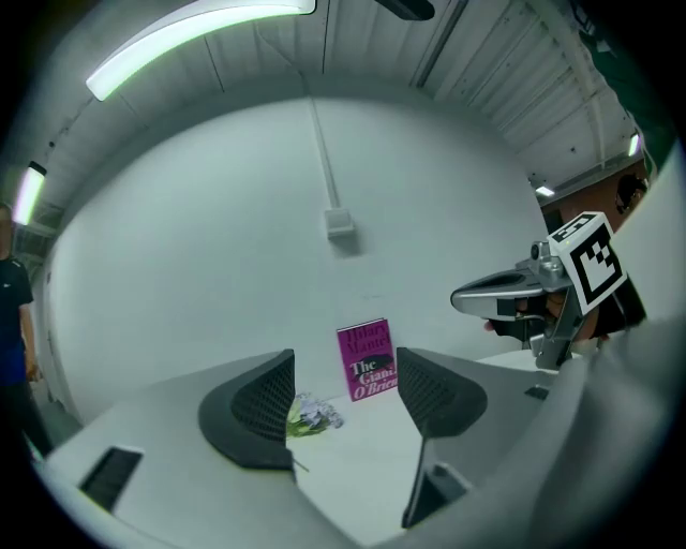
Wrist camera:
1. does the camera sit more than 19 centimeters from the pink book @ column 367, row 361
yes
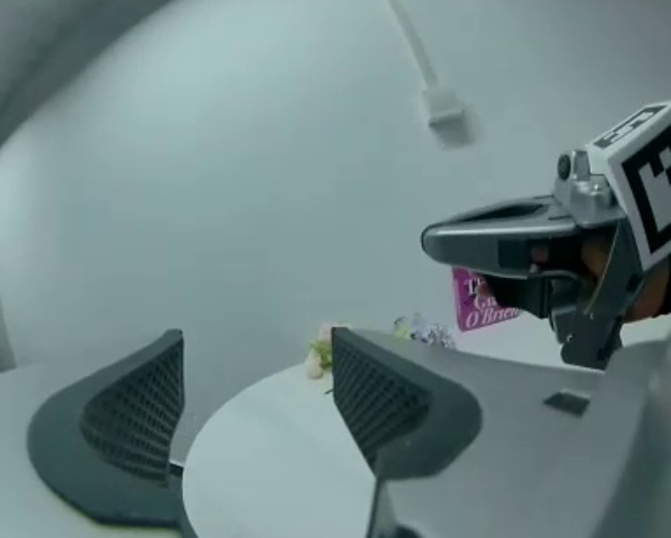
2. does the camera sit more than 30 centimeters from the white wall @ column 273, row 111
yes
